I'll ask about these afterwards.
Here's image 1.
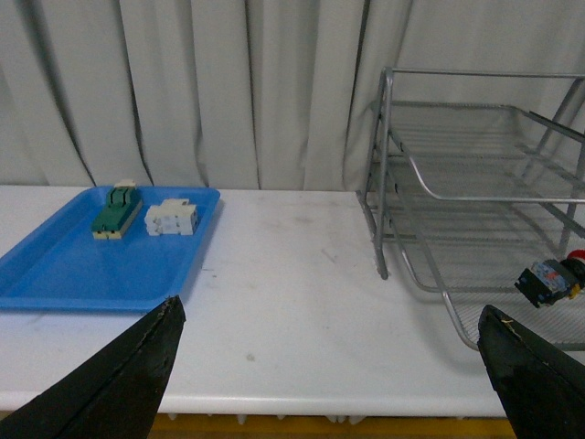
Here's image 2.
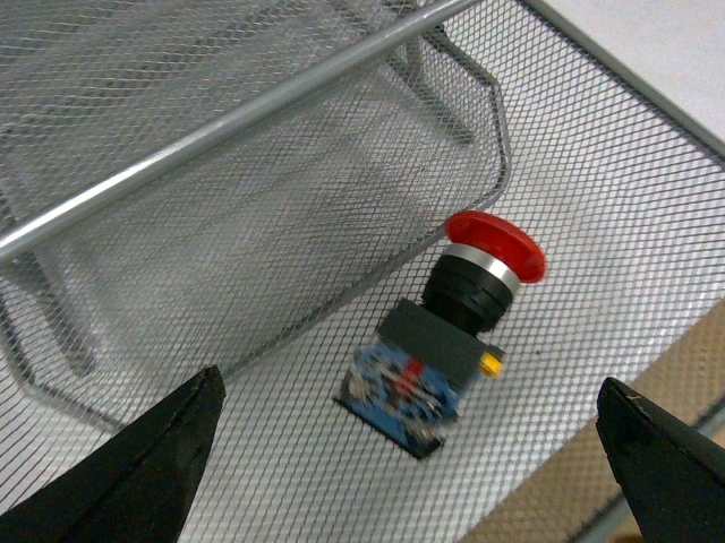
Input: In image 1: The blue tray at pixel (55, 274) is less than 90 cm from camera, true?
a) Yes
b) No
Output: a
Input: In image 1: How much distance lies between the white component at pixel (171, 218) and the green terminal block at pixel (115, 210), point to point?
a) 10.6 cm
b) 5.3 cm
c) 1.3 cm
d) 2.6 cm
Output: a
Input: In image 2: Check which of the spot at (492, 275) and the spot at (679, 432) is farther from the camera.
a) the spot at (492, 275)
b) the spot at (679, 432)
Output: a
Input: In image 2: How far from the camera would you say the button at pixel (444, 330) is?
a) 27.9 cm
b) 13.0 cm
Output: b
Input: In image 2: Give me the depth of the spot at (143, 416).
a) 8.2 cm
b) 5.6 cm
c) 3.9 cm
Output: a
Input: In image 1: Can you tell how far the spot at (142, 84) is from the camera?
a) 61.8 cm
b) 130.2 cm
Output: a
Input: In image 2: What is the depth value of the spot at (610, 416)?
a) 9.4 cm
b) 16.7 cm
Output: a
